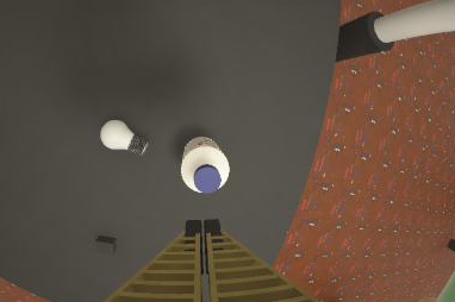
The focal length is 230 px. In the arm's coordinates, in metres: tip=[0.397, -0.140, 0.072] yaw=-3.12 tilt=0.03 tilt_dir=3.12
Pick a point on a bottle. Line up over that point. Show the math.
Bottle: at (205, 158)
Where the gripper would land: (195, 158)
Gap right in the image ≈ 0.011 m
Gap up in the image ≈ 0.001 m
Image right, in the arm's axes = (cos(yaw), sin(yaw)) = (cos(-3.12), sin(-3.12)) = (-1.000, -0.022)
Image up, in the arm's axes = (-sin(yaw), cos(yaw)) = (0.022, -1.000)
Move = gap right × image right + gap up × image up = 0.011 × (-1.000, -0.022) + 0.001 × (0.022, -1.000) = (-0.011, -0.001) m
New position = tip + move = (0.397, -0.140) + (-0.011, -0.001) = (0.386, -0.141) m
Length of the move = √((-0.011)² + (-0.001)²) = 0.011 m
Already lined up (within 0.02 m)? 0.011 < 0.02, so yes
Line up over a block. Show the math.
Block: at (106, 245)
Where the gripper would land: (195, 158)
Gap right in the image ≈ -0.178 m
Gap up in the image ≈ -0.179 m
Image right, in the arm's axes = (cos(yaw), sin(yaw)) = (cos(-3.12), sin(-3.12)) = (-1.000, -0.022)
Image up, in the arm's axes = (-sin(yaw), cos(yaw)) = (0.022, -1.000)
Move = gap right × image right + gap up × image up = -0.178 × (-1.000, -0.022) + (-0.179) × (0.022, -1.000) = (0.174, 0.183) m
New position = tip + move = (0.397, -0.140) + (0.174, 0.183) = (0.571, 0.043) m
Length of the move = √(0.174² + 0.183²) = 0.253 m
Already lined up (within 0.02 m)? 0.253 ≥ 0.02, so no
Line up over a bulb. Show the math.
Bulb: at (122, 138)
Where the gripper would land: (195, 158)
Gap right in the image ≈ -0.109 m
Gap up in the image ≈ 0.021 m
Image right, in the arm's axes = (cos(yaw), sin(yaw)) = (cos(-3.12), sin(-3.12)) = (-1.000, -0.022)
Image up, in the arm's axes = (-sin(yaw), cos(yaw)) = (0.022, -1.000)
Move = gap right × image right + gap up × image up = -0.109 × (-1.000, -0.022) + 0.021 × (0.022, -1.000) = (0.109, -0.019) m
New position = tip + move = (0.397, -0.140) + (0.109, -0.019) = (0.506, -0.159) m
Length of the move = √(0.109² + (-0.019)²) = 0.111 m
Already lined up (within 0.02 m)? 0.111 ≥ 0.02, so no
